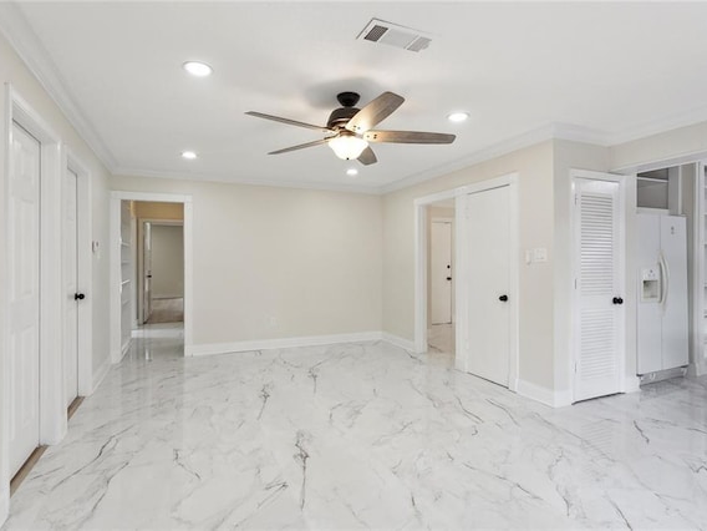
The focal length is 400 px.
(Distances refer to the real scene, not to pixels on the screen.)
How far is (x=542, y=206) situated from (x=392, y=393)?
2.18m

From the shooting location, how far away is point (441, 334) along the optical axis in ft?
22.1

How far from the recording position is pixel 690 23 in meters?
1.98

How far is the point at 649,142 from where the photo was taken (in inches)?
136

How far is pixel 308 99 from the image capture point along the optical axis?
9.42ft

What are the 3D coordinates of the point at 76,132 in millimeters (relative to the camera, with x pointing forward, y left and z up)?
(3341, 2294, 1098)

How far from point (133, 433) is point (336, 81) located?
2.83 m

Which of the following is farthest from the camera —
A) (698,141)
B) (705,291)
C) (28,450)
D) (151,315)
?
(151,315)

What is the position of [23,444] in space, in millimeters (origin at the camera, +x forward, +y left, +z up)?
(2434, 1995, -1078)

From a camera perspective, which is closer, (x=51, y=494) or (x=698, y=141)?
(x=51, y=494)

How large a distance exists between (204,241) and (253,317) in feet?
3.99

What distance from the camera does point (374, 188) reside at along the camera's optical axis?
6.20 m

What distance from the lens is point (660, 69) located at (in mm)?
2445

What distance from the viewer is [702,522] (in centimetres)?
193

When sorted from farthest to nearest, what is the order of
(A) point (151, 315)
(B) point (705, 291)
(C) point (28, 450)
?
(A) point (151, 315), (B) point (705, 291), (C) point (28, 450)

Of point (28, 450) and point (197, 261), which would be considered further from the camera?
point (197, 261)

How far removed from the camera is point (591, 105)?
2999mm

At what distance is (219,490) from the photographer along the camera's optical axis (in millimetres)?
2187

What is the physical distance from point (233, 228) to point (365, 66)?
3.60 meters

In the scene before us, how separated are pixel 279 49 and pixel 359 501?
2445 millimetres

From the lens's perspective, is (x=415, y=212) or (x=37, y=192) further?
(x=415, y=212)

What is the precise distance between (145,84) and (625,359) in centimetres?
464

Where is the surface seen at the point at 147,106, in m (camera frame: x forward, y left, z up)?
(3.02, 1.54, 1.19)
